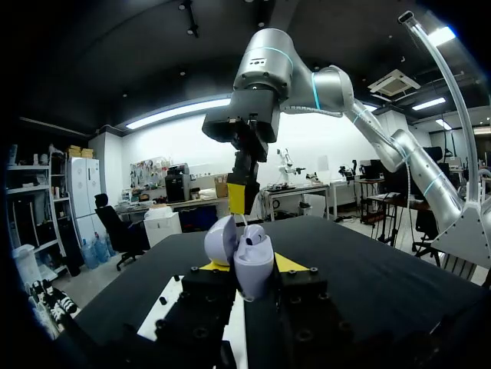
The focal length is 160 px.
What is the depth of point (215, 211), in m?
2.860
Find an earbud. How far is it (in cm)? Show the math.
Position in the image: (255, 234)
Edges: (251, 224), (256, 244)
Apparent size = √((256 − 251)² + (244 − 224)²) = 21 px
Real size ≈ 1.4 cm
Distance from the camera = focal length × real size ÷ apparent size = 160 × 1.4 ÷ 21 = 10.7 cm
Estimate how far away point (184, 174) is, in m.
2.530
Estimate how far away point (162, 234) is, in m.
1.893
